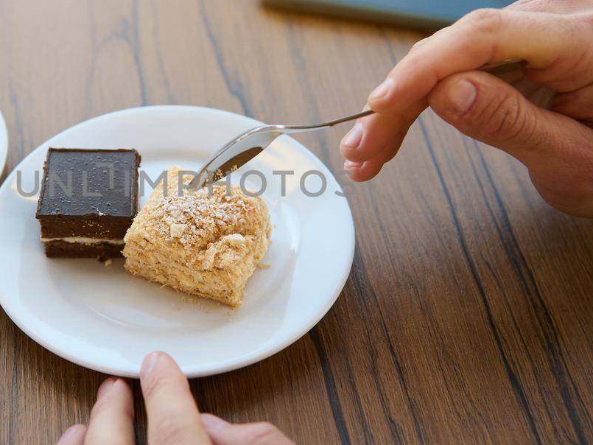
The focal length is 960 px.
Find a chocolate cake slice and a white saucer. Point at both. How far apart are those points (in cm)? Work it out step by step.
Chocolate cake slice: at (87, 201), depth ≈ 40.5 cm
White saucer: at (153, 311), depth ≈ 39.5 cm
Difference across the image ≈ 5.3 cm
Depth difference = 40.5 - 39.5 = 1.0 cm
Distance = sqrt(difference across the image^2 + depth difference^2) = sqrt(5.3^2 + 1.0^2) = 5.4 cm
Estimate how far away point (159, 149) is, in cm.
45.2
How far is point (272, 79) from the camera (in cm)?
50.5
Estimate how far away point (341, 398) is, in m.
0.374
